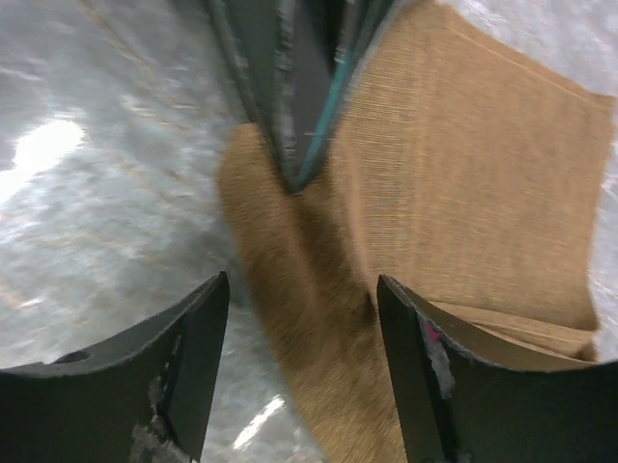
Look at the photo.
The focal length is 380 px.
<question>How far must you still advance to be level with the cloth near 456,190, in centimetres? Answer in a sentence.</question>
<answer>The along-axis distance from the fingertips to the cloth near 456,190 works out to 7.2 cm.</answer>
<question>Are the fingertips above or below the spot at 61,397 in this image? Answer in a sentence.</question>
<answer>The fingertips appear above the spot at 61,397 in the image.</answer>
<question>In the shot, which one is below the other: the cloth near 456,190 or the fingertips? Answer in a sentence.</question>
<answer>In the shot, the fingertips are below the cloth near 456,190.</answer>
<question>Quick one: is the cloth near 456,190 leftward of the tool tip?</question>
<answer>no</answer>
